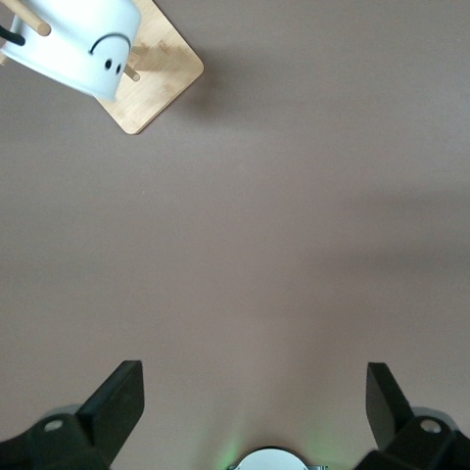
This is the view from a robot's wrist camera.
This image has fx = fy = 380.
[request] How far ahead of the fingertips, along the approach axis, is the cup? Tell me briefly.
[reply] About 6.3 inches, forward only.
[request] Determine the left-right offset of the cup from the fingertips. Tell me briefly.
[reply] Maybe 5.9 inches left.
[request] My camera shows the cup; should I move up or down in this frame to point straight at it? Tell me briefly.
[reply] Go up to aim at the cup.
